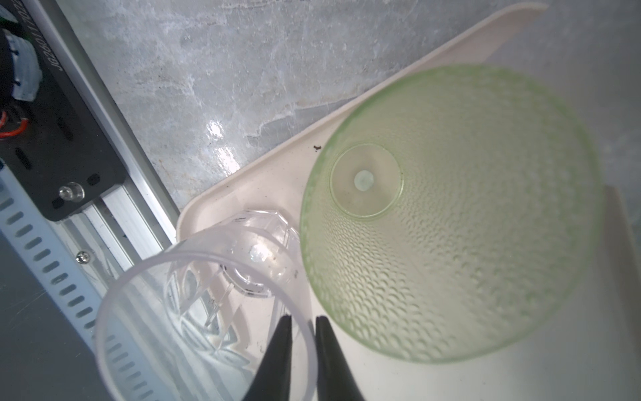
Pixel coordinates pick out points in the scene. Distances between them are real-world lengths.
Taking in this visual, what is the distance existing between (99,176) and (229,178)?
96 millimetres

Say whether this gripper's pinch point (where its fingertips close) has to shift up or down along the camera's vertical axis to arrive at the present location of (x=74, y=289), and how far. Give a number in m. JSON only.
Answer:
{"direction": "down", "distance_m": 0.019}

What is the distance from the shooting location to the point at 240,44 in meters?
0.145

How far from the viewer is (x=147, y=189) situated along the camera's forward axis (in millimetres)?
169

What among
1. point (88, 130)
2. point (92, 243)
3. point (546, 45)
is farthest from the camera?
point (92, 243)

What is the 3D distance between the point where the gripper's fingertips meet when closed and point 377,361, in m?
0.129

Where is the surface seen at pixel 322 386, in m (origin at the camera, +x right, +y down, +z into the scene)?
(0.006, 0.052, 0.066)

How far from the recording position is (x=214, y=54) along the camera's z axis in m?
0.147

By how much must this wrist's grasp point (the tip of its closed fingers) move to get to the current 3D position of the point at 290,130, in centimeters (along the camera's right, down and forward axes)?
(-0.8, -9.5, 6.0)

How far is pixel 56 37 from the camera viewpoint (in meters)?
0.151

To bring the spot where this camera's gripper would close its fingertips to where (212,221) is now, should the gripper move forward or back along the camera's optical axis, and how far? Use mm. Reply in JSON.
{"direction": "forward", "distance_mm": 71}

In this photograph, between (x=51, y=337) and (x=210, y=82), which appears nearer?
(x=210, y=82)

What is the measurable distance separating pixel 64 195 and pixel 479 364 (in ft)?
1.093

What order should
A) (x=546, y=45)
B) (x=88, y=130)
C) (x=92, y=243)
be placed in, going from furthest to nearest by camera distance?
(x=92, y=243), (x=88, y=130), (x=546, y=45)

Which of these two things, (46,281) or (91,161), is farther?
(46,281)

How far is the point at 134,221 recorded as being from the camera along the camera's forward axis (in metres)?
0.174

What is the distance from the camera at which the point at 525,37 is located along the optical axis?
0.130 metres

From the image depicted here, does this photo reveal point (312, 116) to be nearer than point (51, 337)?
Yes

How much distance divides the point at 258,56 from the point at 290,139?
55 mm

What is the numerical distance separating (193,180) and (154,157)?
3.2cm

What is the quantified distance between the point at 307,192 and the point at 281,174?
0.100m

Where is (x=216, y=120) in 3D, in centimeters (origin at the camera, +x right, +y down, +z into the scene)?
(-6.0, -5.2, 15.5)

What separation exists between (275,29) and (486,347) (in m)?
0.176

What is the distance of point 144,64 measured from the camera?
5.95 inches

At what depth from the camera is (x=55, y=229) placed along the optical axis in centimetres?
17.7

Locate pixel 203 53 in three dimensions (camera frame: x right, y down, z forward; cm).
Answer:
(-6.6, -9.0, 14.8)

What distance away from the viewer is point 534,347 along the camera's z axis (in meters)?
0.173
